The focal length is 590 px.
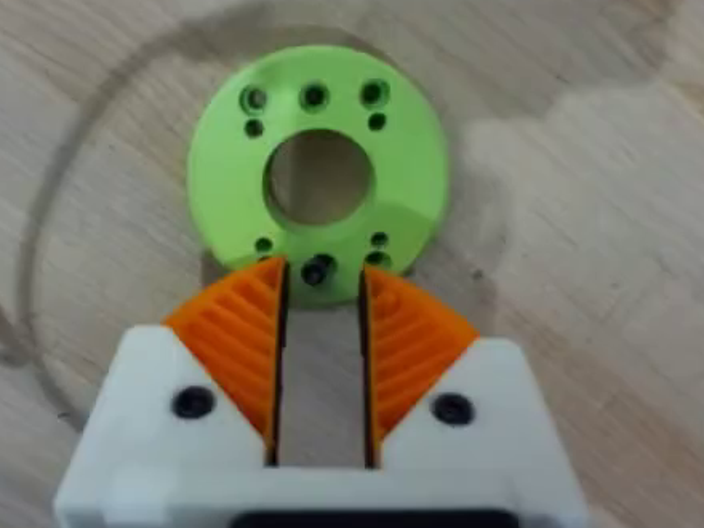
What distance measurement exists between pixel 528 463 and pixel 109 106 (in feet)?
0.560

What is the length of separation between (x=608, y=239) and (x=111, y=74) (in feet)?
0.626

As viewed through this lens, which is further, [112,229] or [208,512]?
[112,229]

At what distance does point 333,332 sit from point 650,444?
0.147 metres

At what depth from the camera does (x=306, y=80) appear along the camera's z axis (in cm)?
18.1

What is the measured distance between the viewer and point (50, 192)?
20.6 cm

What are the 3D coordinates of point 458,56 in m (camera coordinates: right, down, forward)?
(0.036, -0.071, 0.202)

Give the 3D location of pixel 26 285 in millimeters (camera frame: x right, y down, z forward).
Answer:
(-126, 8, 217)

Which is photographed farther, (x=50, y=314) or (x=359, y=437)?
(x=359, y=437)

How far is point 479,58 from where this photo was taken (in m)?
0.203

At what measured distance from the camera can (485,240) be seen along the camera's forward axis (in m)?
0.226

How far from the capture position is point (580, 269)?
0.233 meters

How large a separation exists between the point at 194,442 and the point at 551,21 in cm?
17.4

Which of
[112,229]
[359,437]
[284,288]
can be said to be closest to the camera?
[284,288]

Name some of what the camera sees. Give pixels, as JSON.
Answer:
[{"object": "bright green ring-shaped disc", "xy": [405, 152]}]

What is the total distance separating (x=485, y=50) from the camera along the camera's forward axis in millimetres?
202

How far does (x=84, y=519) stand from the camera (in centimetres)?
10.9

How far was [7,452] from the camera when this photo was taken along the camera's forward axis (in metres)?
0.241
